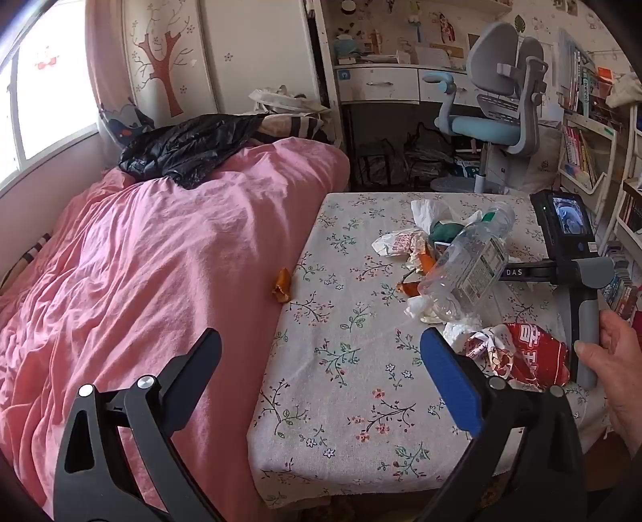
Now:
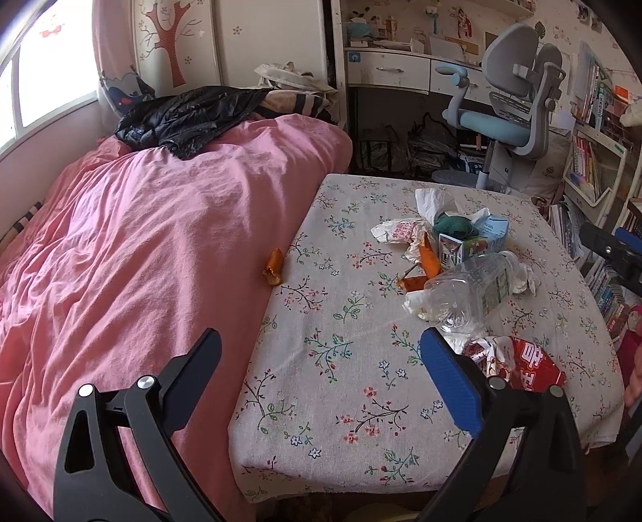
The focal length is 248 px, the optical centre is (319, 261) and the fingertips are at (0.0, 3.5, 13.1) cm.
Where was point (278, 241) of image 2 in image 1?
[284, 261]
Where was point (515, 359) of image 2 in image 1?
[514, 343]
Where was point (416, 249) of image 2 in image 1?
[416, 258]
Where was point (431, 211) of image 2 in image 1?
[427, 221]
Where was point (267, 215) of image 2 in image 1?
[272, 238]
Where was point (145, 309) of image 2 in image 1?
[163, 331]
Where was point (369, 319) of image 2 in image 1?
[374, 326]
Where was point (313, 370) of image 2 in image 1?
[324, 377]
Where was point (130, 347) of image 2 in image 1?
[151, 365]
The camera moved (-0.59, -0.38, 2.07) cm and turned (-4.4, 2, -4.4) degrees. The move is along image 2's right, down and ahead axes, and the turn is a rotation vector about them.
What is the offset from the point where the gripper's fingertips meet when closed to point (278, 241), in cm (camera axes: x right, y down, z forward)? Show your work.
In image 1: (284, 261)
Lens distortion: small
Corrected for the turn = (284, 261) rotated by (4.4, -2, 4.4) degrees = (276, 239)
Disparity in x = 276 - 278 = -2 px, too small to triangulate
Estimated depth ≈ 33.6 cm
Right of the camera = (x - centre x) * depth / focal length = (278 - 319) * 33.6 / 248 = -5.6 cm
Down from the camera = (y - centre y) * depth / focal length = (241 - 261) * 33.6 / 248 = -2.7 cm
Offset = (right, down, depth) - fingertips = (-5.6, -2.7, 33.6) - (0.0, 3.5, 13.1) = (-5.6, -6.2, 20.5) cm
Between the fingers? no
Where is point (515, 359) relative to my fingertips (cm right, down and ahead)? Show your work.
In image 1: (514, 343)
Lens distortion: too large to triangulate
Estimated depth ≈ 16.8 cm
Right of the camera ≈ 18.8 cm
Down from the camera ≈ 9.4 cm
Offset = (right, down, depth) - fingertips = (18.8, 9.4, 16.8) - (0.0, 3.5, 13.1) = (18.8, 5.9, 3.7) cm
Between the fingers? no
